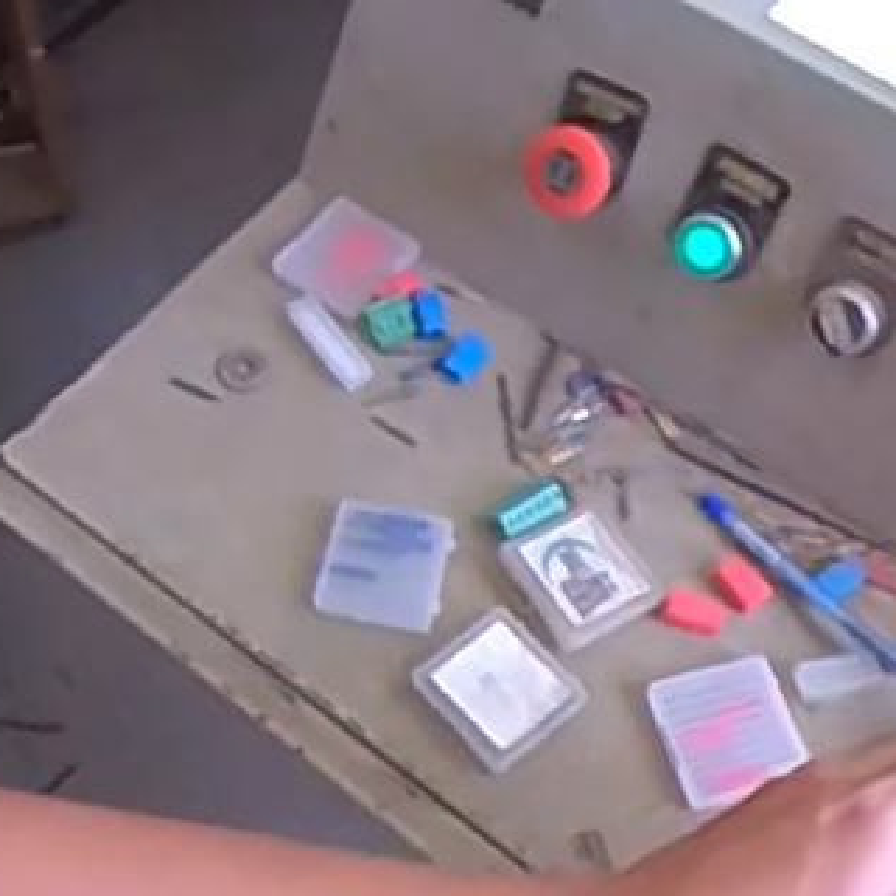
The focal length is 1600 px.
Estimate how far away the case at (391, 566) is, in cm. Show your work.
Edges: (322, 552), (443, 579)
Actual size ≈ 5.4 cm
Size in the image = √((443 − 322)² + (579 − 552)²) = 124 px
Distance from the camera = focal length × actual size ÷ size in the image = 1600 × 5.4 ÷ 124 = 69.7 cm
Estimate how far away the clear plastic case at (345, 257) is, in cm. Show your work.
Edges: (304, 294), (383, 219)
Actual size ≈ 5.3 cm
Size in the image = √((383 − 304)² + (294 − 219)²) = 109 px
Distance from the camera = focal length × actual size ÷ size in the image = 1600 × 5.3 ÷ 109 = 77.8 cm
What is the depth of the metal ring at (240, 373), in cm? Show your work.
Edges: (212, 369), (267, 369)
Actual size ≈ 2.6 cm
Size in the image = 267 − 212 = 55 px
Distance from the camera = focal length × actual size ÷ size in the image = 1600 × 2.6 ÷ 55 = 75.6 cm
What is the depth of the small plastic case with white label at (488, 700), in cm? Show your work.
Edges: (455, 638), (544, 739)
Actual size ≈ 5.6 cm
Size in the image = √((544 − 455)² + (739 − 638)²) = 135 px
Distance from the camera = focal length × actual size ÷ size in the image = 1600 × 5.6 ÷ 135 = 66.4 cm
